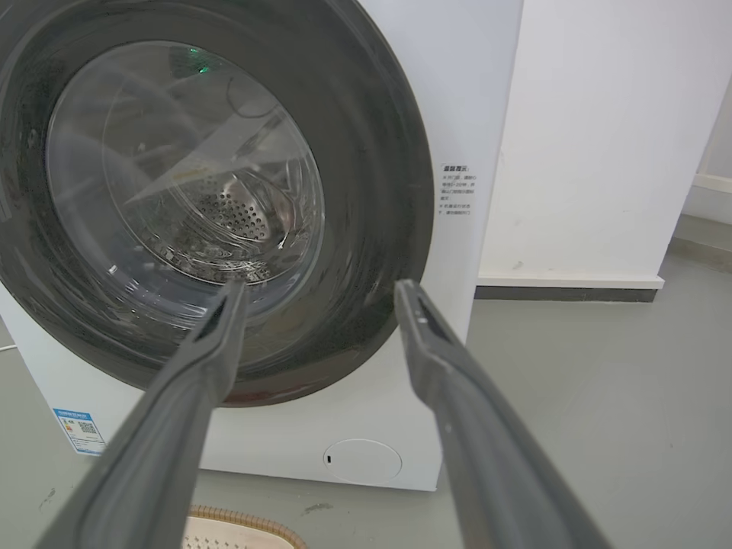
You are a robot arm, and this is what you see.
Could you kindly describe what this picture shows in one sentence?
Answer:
A white front-loading washing machine with a large dark round door stands on a grey floor beside a white wall, seen between two grey gripper fingers.
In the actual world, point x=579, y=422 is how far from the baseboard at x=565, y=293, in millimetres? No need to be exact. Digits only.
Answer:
427
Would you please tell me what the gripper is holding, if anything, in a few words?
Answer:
Nothing; it appears to be empty.
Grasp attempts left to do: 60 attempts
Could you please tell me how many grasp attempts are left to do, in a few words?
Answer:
60 attempts
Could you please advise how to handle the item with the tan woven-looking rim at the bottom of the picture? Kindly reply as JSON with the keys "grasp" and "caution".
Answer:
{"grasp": "Close the fingers gently over the rim from above", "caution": "Avoid squeezing hard, and check for contents before lifting"}
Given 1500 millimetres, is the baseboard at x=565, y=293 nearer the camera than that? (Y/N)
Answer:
Y.
